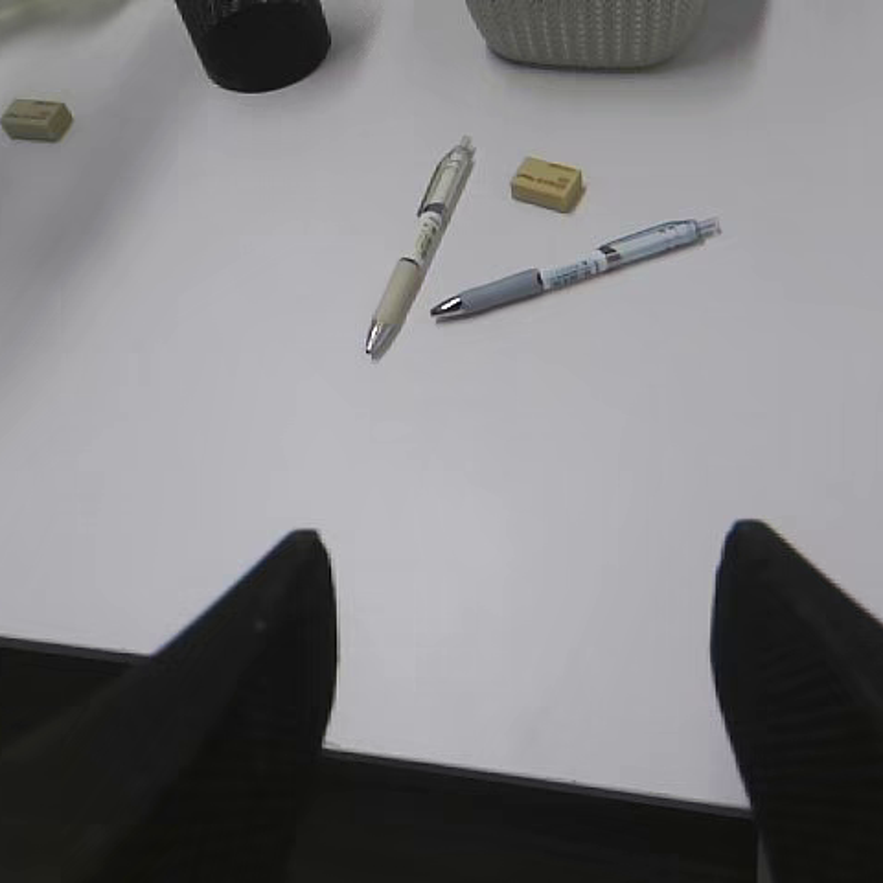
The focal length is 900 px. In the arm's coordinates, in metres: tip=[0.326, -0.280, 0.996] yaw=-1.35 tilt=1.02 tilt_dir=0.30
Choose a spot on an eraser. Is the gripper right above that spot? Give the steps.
Eraser: pixel (545, 181)
Spot straight below the gripper: (601, 837)
Error right in the picture ≈ -0.009 m
Error up in the picture ≈ 0.296 m
Picture right, in the arm's axes = (cos(yaw), sin(yaw)) = (cos(-1.35), sin(-1.35)) = (0.219, -0.976)
Picture up, in the arm's axes = (-sin(yaw), cos(yaw)) = (0.976, 0.219)
Move = error right * picture right + error up * picture up = -0.009 * (0.219, -0.976) + 0.296 * (0.976, 0.219) = (0.287, 0.074) m
Goal = tip + move = (0.326, -0.280) + (0.287, 0.074) = (0.613, -0.206) m
Length of the move = sqrt(0.287^2 + 0.074^2) = 0.296 m
Lined up (within 0.02 m)? 0.296 >= 0.02, so no
